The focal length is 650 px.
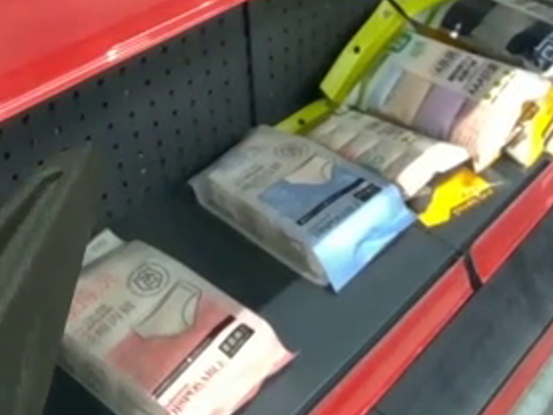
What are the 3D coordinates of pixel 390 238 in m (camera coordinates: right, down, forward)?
(0.111, 0.030, 0.627)

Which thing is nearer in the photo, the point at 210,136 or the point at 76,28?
the point at 76,28

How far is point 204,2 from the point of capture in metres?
0.204

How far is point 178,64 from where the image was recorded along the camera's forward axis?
2.199ft

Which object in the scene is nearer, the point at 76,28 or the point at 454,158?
the point at 76,28

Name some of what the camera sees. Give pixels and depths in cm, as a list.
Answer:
- pink-and-white packet (168, 344): 51.8 cm
- blue-and-white packet (312, 200): 62.0 cm

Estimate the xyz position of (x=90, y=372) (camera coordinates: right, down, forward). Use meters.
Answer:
(-0.145, 0.130, 0.522)

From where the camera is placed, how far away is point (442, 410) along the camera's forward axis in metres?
0.923

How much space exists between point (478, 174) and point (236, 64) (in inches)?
11.36

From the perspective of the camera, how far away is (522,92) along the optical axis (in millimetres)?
690

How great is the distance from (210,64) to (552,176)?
1.306 ft

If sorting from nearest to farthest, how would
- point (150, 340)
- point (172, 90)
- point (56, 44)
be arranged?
point (56, 44)
point (150, 340)
point (172, 90)

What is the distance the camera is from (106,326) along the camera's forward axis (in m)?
0.535

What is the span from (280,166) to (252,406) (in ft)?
0.805

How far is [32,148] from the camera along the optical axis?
60.5cm

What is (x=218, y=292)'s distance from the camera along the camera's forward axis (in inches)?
21.55

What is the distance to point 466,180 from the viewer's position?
0.682 m

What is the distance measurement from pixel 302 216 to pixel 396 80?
0.239 meters
